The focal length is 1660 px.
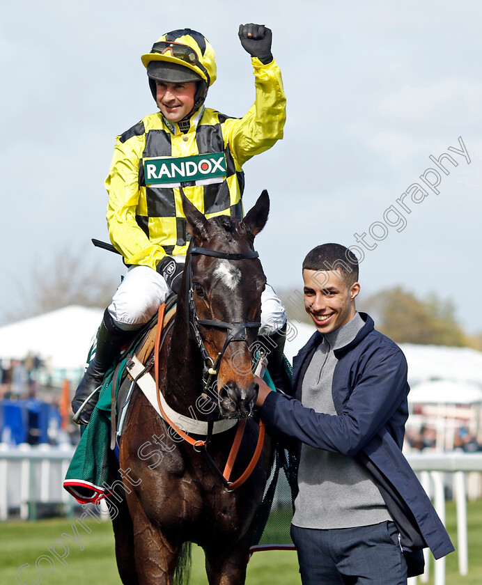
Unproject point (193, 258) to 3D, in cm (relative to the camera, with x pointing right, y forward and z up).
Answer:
(-18, 642, 13)

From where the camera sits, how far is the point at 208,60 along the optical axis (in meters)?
8.56

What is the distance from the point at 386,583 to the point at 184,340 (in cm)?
137

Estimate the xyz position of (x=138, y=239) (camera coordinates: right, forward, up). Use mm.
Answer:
(-510, 8234, 261)

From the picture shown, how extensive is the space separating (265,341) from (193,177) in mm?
1059

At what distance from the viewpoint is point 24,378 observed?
26.5 metres

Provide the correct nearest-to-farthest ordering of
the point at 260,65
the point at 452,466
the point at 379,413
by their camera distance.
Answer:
the point at 379,413 → the point at 260,65 → the point at 452,466

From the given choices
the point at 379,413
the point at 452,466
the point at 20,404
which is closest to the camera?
the point at 379,413

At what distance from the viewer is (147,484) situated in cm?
696

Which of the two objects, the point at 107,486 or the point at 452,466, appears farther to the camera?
the point at 452,466

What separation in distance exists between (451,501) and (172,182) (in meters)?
27.4

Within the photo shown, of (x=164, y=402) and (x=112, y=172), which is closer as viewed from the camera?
(x=164, y=402)

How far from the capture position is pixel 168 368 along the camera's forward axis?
7094 millimetres

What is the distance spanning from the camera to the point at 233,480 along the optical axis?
23.0 feet

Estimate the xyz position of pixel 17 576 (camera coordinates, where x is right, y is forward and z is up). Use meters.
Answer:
(-1.88, 13.94, -2.38)

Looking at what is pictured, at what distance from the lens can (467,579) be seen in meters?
14.7

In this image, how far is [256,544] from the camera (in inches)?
308

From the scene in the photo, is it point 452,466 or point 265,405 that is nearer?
point 265,405

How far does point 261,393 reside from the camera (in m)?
6.49

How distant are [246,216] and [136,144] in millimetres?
2112

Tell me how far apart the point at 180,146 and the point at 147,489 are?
87.7 inches

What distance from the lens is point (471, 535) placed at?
2264 cm

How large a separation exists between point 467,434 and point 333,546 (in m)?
35.2
